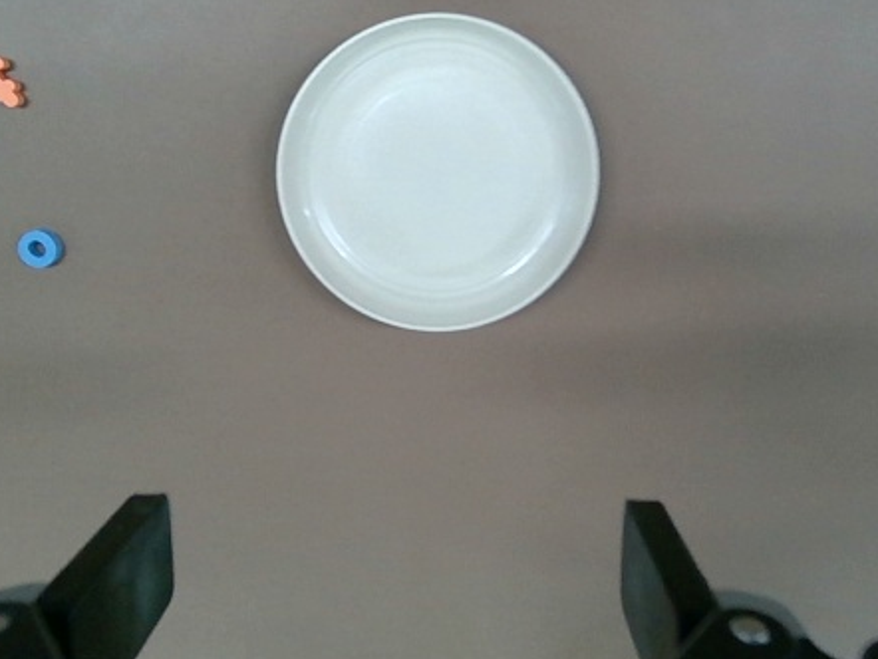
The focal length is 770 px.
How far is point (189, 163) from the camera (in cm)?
49.6
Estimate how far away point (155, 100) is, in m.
0.49
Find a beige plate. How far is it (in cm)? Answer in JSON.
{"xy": [438, 171], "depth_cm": 49.6}
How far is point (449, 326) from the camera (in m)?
0.50
